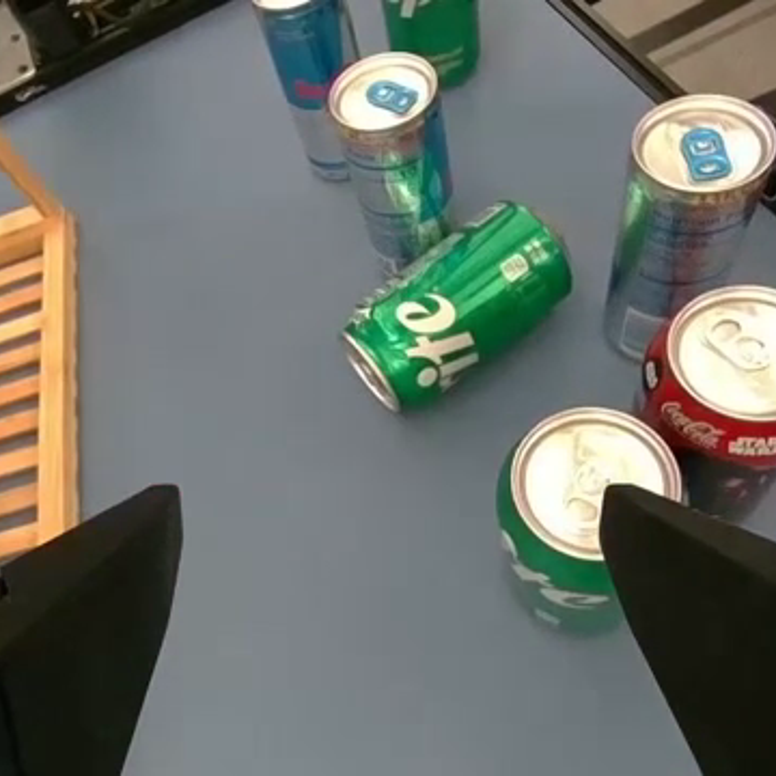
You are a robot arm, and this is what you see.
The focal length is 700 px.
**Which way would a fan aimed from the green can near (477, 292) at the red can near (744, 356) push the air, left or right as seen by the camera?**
Right.

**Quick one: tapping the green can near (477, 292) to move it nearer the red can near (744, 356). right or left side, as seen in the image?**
Left.

